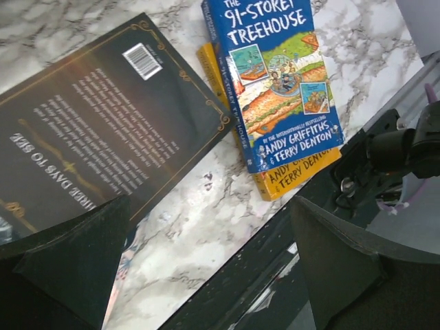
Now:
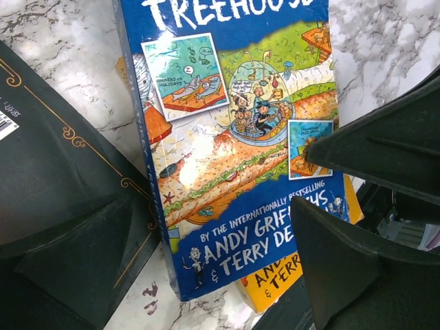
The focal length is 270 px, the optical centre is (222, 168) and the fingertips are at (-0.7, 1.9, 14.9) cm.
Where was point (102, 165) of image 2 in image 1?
[197, 91]
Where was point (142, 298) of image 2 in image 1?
[203, 179]
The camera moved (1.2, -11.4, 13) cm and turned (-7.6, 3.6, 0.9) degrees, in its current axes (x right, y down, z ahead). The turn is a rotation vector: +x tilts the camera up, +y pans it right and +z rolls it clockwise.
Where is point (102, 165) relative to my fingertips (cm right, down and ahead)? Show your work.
In image 1: (197, 91)
Lens distortion: small
Corrected for the turn = (197, 91) rotated by (7.6, -3.6, -0.9) degrees = (177, 50)
Parallax in y = 50 - 165 = -115 px
Pixels from centre = 50 - 168 = -118 px
Depth = (focal length · move down - pixels from centre · move ahead) / parallax = (270 · (-11.4) - (-118) · 13) / (-115) = (-3078 - (-1534)) / (-115) = -1544 / (-115) = 13.4 cm
Right of the camera = (x - centre x) · depth / focal length = (102 - 222) · 13.4 / 270 = -6.0 cm
Down from the camera = (y - centre y) · depth / focal length = (165 - 168) · 13.4 / 270 = -0.1 cm
From the fingertips = (right, down, depth) - fingertips = (-6.0, -0.1, 13.4) - (-0.7, 1.9, 14.9) = (-5.3, -2.0, -1.5) cm
Would closing now pinch that exact spot? no
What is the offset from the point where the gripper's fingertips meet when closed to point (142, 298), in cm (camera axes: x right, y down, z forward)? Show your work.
In image 1: (203, 179)
Lens distortion: small
Corrected for the turn = (203, 179) rotated by (7.6, -3.6, -0.9) degrees = (186, 143)
Parallax in y = 143 - 298 = -155 px
Pixels from centre = 143 - 168 = -25 px
Depth = (focal length · move down - pixels from centre · move ahead) / parallax = (270 · (-11.4) - (-25) · 13) / (-155) = (-3078 - (-325)) / (-155) = -2753 / (-155) = 17.8 cm
Right of the camera = (x - centre x) · depth / focal length = (142 - 222) · 17.8 / 270 = -5.3 cm
Down from the camera = (y - centre y) · depth / focal length = (298 - 168) · 17.8 / 270 = 8.6 cm
From the fingertips = (right, down, depth) - fingertips = (-5.3, 8.6, 17.8) - (-0.7, 1.9, 14.9) = (-4.6, 6.7, 2.9) cm
Would closing now pinch that exact spot? no
